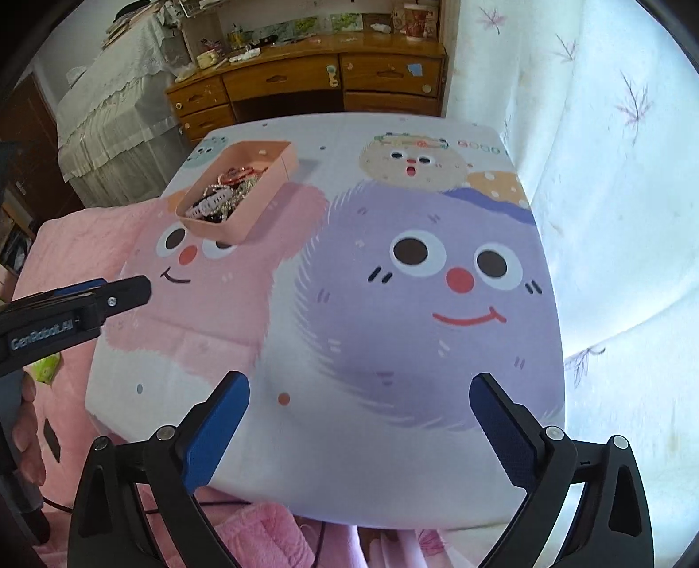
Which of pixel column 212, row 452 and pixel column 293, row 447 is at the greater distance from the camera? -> pixel column 293, row 447
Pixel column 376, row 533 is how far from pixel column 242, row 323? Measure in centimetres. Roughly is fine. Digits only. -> 27
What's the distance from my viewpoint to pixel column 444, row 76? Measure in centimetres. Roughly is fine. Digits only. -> 68
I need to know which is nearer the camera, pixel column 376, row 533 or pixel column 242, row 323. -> pixel column 376, row 533
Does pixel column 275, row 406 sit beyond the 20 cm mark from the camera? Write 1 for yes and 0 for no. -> 1
